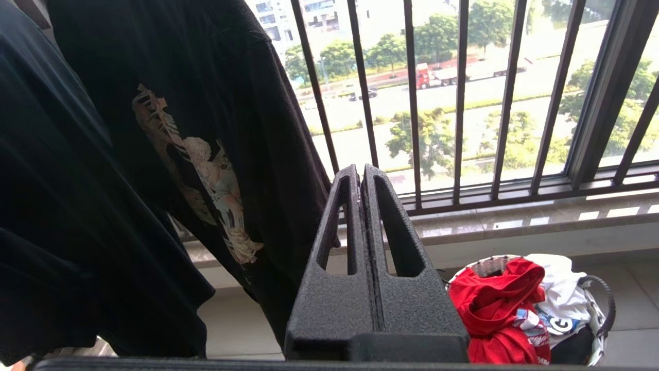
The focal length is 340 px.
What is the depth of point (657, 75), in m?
0.88
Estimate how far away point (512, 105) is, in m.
0.95
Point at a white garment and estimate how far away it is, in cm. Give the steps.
Location: (564, 313)
Endpoints: (553, 254), (570, 336)
Size in pixels = √((570 - 553)² + (336 - 254)²) = 84 px
Physical size ≈ 20.8 cm
Depth = focal length × physical size / size in pixels = 340 × 20.8 / 84 = 84.2 cm
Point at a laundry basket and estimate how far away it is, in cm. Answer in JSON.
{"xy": [490, 264], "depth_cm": 96.3}
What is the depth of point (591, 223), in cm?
106.8
